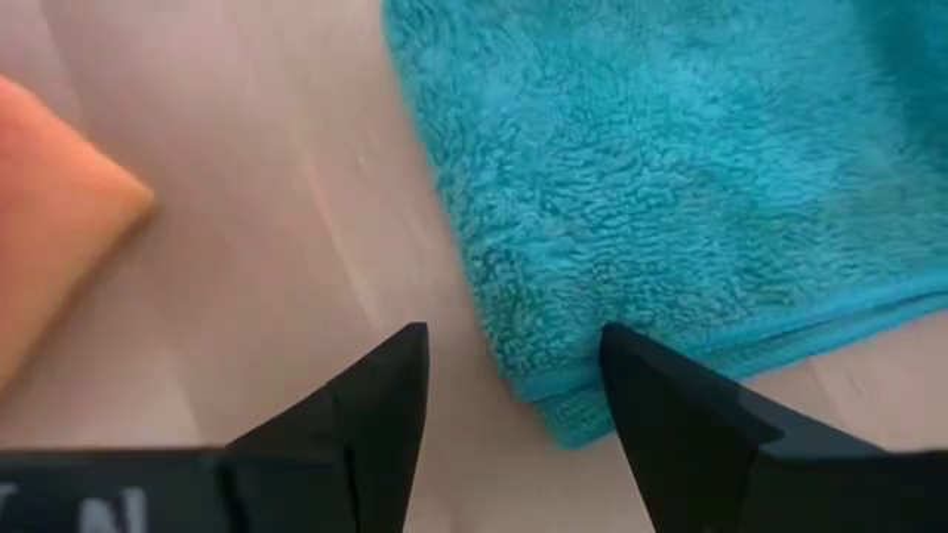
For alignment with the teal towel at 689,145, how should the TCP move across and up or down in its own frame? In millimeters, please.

44 millimetres to the right and 42 millimetres up.

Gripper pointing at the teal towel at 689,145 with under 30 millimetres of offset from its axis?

No.

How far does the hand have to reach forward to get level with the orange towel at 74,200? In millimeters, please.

About 15 millimetres.

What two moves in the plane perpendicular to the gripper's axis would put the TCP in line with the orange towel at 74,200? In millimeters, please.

103 millimetres to the left and 31 millimetres up.

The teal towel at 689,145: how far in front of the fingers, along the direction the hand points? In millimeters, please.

About 28 millimetres.

